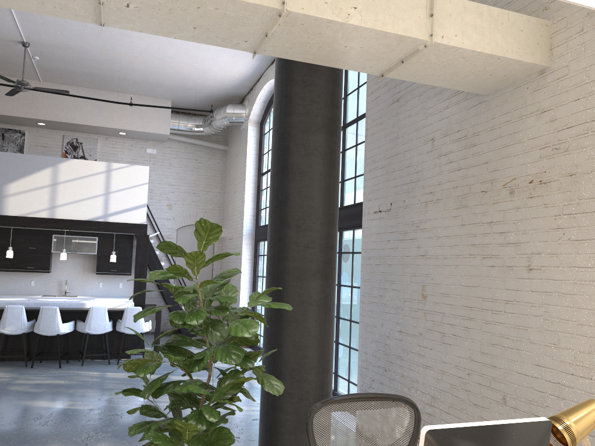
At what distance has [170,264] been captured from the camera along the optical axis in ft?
40.9

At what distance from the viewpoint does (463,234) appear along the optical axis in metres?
3.92

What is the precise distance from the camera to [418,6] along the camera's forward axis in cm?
291

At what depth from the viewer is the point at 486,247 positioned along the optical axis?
3.67m

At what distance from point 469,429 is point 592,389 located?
165cm

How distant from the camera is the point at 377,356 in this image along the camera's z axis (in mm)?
5050

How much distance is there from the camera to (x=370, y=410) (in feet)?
8.07

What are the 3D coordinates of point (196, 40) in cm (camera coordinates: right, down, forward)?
(-60, -112, 305)

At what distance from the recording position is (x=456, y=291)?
3958mm

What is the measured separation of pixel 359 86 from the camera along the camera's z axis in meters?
6.55

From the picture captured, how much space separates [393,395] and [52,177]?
846cm

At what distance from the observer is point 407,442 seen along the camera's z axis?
2460 millimetres

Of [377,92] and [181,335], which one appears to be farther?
[377,92]

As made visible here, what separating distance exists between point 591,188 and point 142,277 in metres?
8.20

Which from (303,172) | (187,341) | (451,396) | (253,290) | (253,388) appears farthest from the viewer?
(253,290)

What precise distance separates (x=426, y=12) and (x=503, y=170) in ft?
4.08

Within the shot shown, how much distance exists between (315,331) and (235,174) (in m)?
8.57

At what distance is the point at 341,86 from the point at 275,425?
8.25ft

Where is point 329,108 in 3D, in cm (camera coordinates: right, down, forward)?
(23, -89, 375)

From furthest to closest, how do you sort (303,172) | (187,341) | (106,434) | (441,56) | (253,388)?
(253,388)
(106,434)
(303,172)
(441,56)
(187,341)

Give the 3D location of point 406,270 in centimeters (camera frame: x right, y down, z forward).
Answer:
(98, 36, 465)

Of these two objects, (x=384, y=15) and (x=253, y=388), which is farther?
(x=253, y=388)

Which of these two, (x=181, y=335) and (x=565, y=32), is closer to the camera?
(x=181, y=335)
